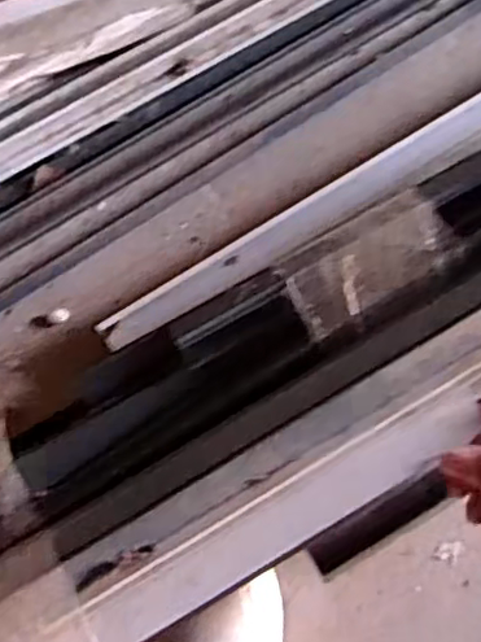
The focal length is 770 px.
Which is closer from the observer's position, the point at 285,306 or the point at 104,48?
the point at 285,306

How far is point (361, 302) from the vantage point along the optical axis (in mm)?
448

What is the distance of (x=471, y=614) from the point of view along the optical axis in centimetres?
58.0

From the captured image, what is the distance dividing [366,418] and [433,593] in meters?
0.229

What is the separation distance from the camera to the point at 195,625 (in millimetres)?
508

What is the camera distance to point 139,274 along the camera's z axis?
0.544m

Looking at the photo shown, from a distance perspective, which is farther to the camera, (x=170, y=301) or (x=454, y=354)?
(x=170, y=301)

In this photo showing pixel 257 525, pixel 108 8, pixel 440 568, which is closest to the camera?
pixel 257 525

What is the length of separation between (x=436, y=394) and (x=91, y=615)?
21.8 cm

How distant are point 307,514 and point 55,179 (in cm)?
27.8

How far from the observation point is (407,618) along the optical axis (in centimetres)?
57.3

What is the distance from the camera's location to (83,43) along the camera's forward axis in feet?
1.711

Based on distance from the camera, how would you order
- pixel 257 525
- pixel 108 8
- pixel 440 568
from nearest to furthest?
pixel 257 525 → pixel 108 8 → pixel 440 568

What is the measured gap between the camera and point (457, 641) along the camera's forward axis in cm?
58.0

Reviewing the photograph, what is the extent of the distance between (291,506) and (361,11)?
346mm

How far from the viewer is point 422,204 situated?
0.465 metres

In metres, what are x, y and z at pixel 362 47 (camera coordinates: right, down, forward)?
(0.086, -0.192, 0.549)

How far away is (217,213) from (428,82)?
0.591 feet

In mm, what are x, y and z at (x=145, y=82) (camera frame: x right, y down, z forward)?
(-64, -163, 538)

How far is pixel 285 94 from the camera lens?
21.56 inches

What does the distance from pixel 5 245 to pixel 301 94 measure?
23.0 centimetres

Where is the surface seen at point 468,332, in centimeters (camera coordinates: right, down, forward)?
(12.5, 0.7, 41.9)
